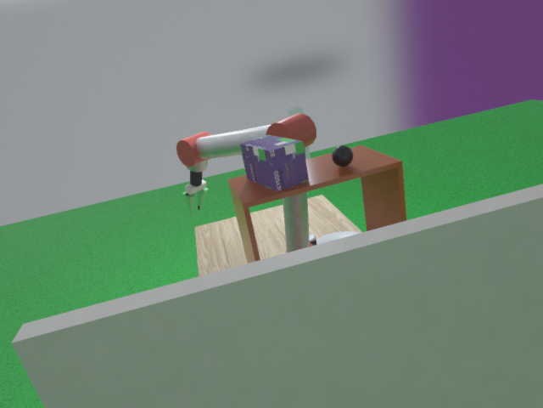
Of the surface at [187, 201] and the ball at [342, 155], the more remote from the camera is the surface at [187, 201].
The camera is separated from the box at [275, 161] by 692 mm.
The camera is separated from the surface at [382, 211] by 853 mm.
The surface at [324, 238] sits 1583 mm from the camera.
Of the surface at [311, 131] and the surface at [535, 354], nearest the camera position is the surface at [535, 354].
